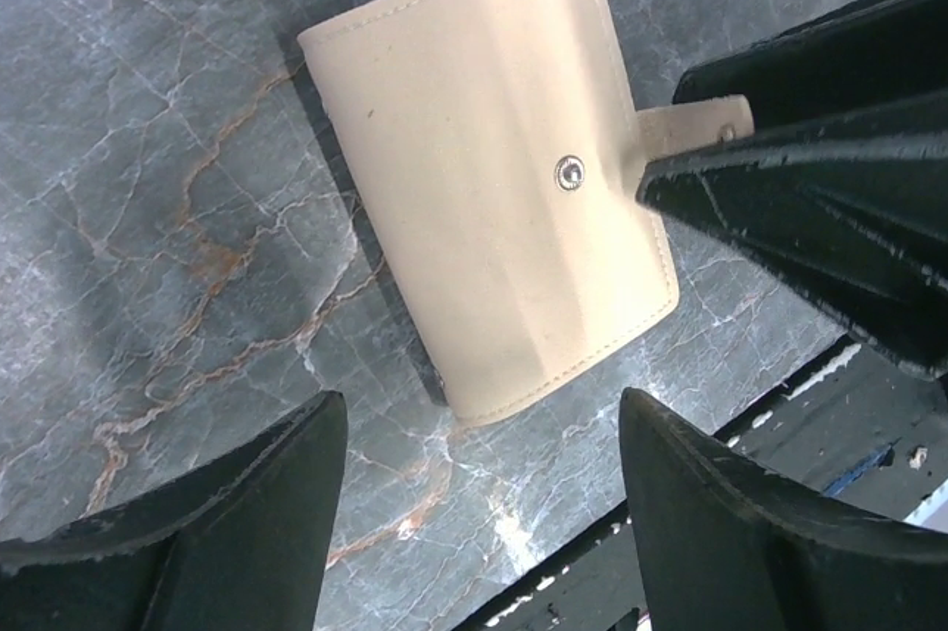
Prompt: What's the spacing between the jaw tips and the card holder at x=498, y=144? Roughly is fine.
Response: Distance from the fingertips to the card holder: 6 cm.

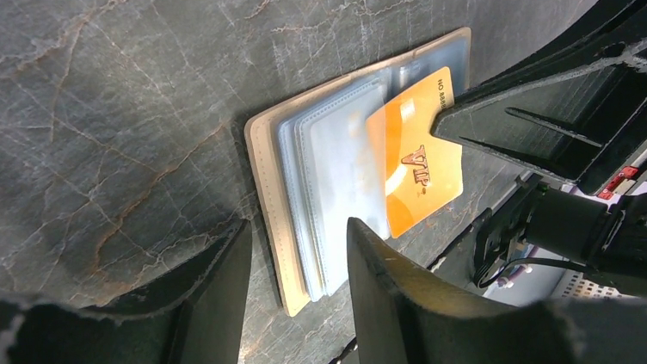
Prompt: What's the spacing between the jaw tips and the gold VIP card? Roughly is fine.
Response: Distance from the fingertips to the gold VIP card: 9 cm.

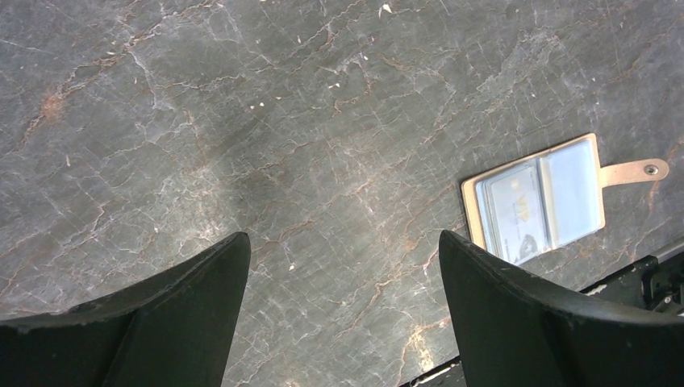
Prompt: What's the spacing between the jaw tips and the gold VIP card at x=533, y=201? Roughly is fine.
Response: Distance from the fingertips to the gold VIP card at x=533, y=201: 26 cm.

